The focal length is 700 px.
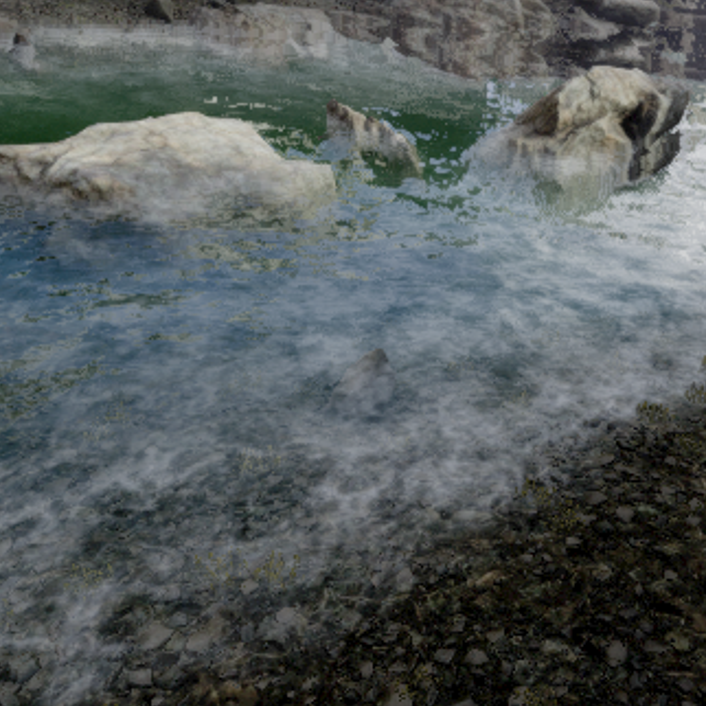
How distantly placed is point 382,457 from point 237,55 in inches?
889

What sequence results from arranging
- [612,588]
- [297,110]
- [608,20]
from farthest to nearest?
[608,20]
[297,110]
[612,588]

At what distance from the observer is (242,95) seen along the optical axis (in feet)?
77.1

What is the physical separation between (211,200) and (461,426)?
307 inches

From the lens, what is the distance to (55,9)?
2607 cm

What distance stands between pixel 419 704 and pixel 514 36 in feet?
123

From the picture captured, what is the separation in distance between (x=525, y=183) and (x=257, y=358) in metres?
10.4

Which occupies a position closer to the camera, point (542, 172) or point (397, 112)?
point (542, 172)

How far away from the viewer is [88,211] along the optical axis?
1330 centimetres

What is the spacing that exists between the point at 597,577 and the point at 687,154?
2184 centimetres

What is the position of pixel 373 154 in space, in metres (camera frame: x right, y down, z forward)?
(0.64, -5.28, 18.49)

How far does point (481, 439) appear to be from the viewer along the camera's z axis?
8325mm

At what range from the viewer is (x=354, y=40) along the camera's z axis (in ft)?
96.8

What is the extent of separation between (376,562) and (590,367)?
4.98m

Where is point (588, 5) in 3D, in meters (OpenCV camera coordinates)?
(15.03, -22.29, 41.72)

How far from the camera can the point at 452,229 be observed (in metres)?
16.4

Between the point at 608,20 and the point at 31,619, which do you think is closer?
the point at 31,619

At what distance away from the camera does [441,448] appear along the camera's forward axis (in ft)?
27.2

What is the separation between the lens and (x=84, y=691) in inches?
227

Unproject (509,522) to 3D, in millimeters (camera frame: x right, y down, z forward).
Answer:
(1580, 1673, 6882)

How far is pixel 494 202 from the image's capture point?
60.3 feet

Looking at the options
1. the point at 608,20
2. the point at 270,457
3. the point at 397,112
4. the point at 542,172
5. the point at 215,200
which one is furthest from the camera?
the point at 608,20

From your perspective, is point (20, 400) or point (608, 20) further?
point (608, 20)
